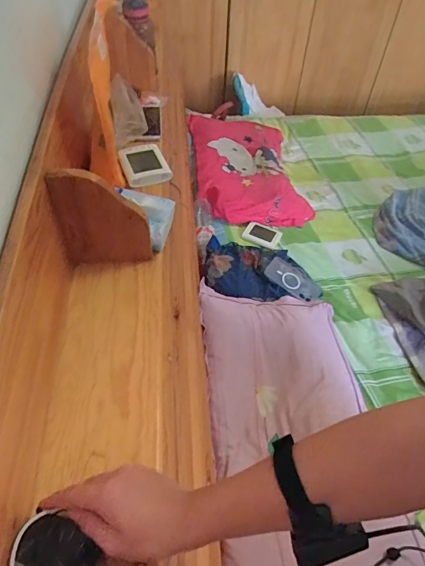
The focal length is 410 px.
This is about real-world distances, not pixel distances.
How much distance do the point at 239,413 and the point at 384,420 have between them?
56.5cm

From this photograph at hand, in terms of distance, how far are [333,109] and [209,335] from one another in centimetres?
191.7

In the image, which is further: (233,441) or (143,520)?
(233,441)

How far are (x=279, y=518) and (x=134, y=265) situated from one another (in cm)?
45.0

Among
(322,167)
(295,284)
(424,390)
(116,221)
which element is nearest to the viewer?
(116,221)

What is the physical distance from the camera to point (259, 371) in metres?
0.940

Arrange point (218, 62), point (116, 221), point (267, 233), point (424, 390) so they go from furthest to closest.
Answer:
point (218, 62) → point (267, 233) → point (424, 390) → point (116, 221)

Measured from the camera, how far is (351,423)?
0.372m

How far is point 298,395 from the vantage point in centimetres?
94.1

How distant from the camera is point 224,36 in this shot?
171.9cm

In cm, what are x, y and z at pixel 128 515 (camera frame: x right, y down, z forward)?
(-7.9, 22.0, 38.4)

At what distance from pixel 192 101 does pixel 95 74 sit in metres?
1.488

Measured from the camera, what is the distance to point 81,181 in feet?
1.871

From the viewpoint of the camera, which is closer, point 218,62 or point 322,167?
point 322,167

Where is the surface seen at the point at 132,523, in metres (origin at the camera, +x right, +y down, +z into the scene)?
(-0.075, 0.227, 0.383)

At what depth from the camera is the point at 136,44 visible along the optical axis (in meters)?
0.969

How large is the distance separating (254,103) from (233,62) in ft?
0.667

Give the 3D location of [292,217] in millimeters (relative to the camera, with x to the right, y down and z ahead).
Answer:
(277, -226, 1399)

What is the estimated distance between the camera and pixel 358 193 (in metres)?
1.523

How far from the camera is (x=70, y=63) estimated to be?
0.724 metres

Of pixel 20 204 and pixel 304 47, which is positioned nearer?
pixel 20 204

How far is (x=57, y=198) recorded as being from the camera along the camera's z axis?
585 millimetres

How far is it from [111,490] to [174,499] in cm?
6.0
